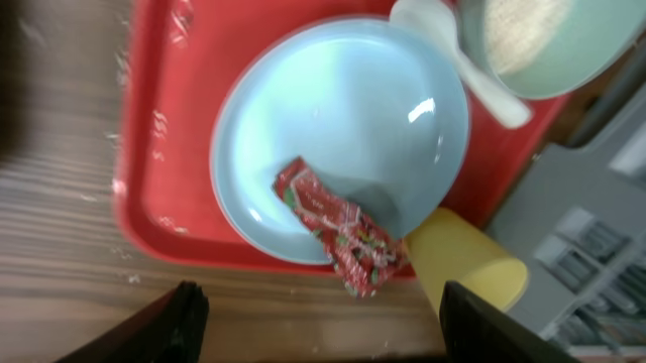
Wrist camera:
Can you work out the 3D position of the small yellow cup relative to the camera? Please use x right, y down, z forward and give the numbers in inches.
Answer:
[3.8, 2.1, 9.5]
